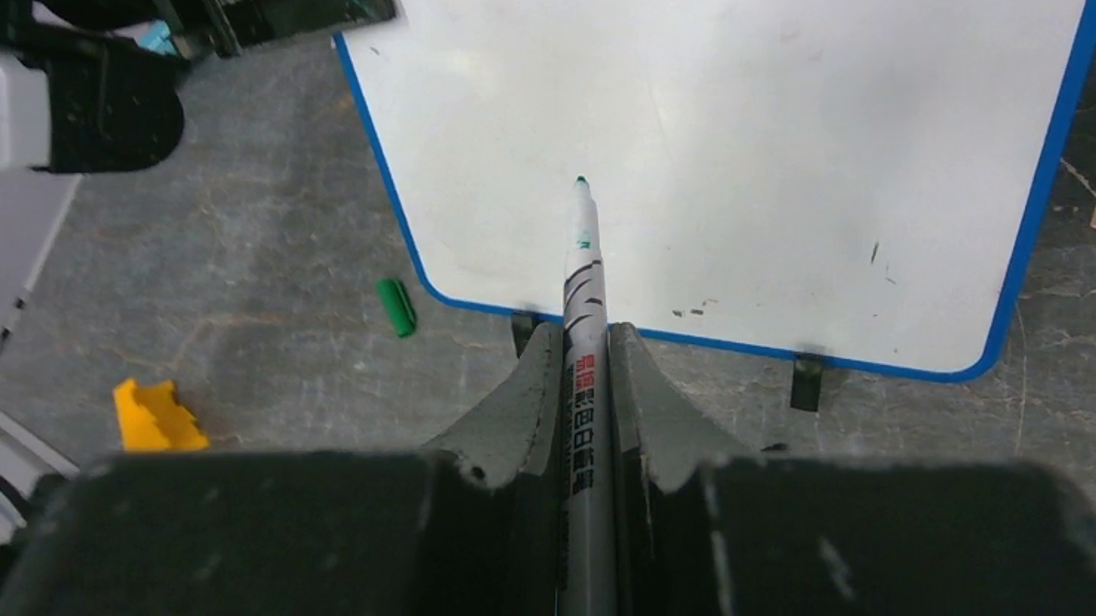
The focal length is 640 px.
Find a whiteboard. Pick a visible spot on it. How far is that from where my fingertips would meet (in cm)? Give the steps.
Where the fingertips would meet: pixel (591, 337), depth ≈ 14.9 cm
Whiteboard: pixel (796, 70), depth ≈ 23.6 cm
Ahead = object depth − fingertip depth = 23.6 − 14.9 = 8.7 cm
Right of the fingertips ≈ 7.5 cm
Down from the fingertips ≈ -8.9 cm
Total distance = √(ahead² + right² + down²) = √(8.7² + 7.5² + (-8.9)²) = 14.5 cm
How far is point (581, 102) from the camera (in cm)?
27.1
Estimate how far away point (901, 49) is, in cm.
22.1
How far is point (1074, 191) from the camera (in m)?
0.304
